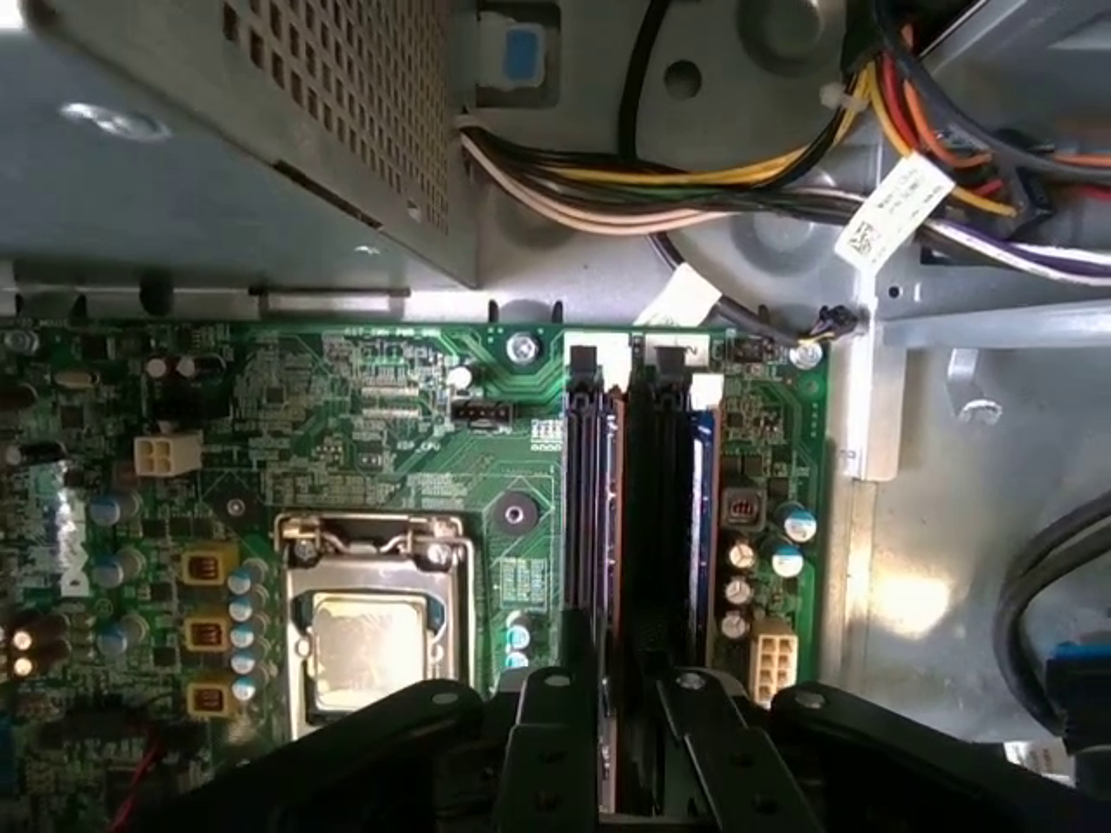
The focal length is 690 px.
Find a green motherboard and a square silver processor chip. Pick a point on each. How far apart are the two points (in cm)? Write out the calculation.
Green motherboard: pixel (283, 521), depth ≈ 17.9 cm
Square silver processor chip: pixel (368, 634), depth ≈ 18.0 cm
Gap across the image ≈ 3.7 cm
Depth gap = 18.0 − 17.9 = 0.1 cm
Straight-line distance = √(gap across the image² + depth gap²) = √(3.7² + 0.1²) = 3.7 cm
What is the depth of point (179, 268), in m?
0.142
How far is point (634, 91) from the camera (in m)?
0.177
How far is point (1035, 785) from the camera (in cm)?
7.9
